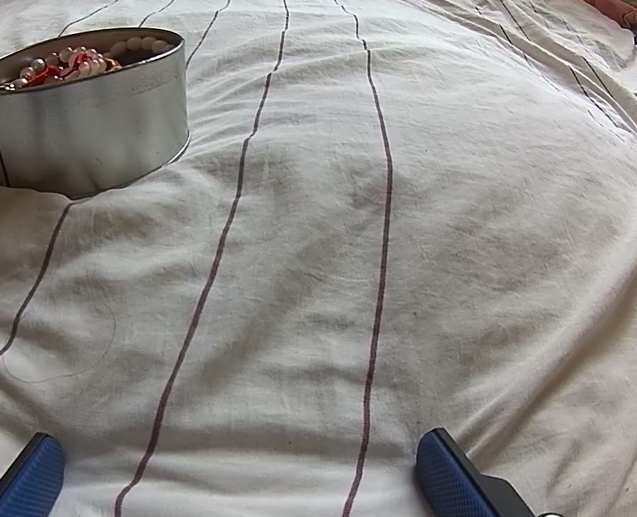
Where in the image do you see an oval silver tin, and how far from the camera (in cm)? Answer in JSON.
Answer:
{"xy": [87, 126], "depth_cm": 13.5}

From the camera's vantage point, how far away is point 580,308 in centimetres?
13.8

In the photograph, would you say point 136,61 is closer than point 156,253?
No

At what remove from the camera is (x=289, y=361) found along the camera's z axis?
0.382 feet

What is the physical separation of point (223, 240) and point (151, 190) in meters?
0.036

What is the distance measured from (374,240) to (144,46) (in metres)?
0.149

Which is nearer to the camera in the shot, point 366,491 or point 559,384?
point 366,491

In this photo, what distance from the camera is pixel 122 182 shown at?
15.5cm

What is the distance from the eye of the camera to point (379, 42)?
281 millimetres

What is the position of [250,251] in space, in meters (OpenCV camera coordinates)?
(-0.021, -0.002, 0.135)

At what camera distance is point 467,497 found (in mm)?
80

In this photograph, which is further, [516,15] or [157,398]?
[516,15]

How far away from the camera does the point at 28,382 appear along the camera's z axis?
98 millimetres

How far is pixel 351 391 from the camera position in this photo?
11.3cm

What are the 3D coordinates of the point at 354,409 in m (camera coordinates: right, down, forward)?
(0.010, 0.039, 0.110)

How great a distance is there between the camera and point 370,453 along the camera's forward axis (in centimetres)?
10.3

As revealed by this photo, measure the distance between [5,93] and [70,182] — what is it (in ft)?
0.145

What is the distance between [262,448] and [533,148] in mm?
193
